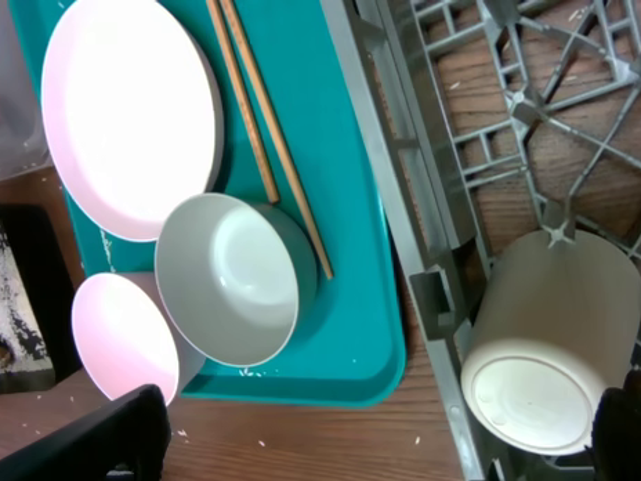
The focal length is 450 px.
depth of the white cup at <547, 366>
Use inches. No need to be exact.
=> About 6 inches
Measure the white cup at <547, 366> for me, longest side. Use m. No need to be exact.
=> About 0.10 meters
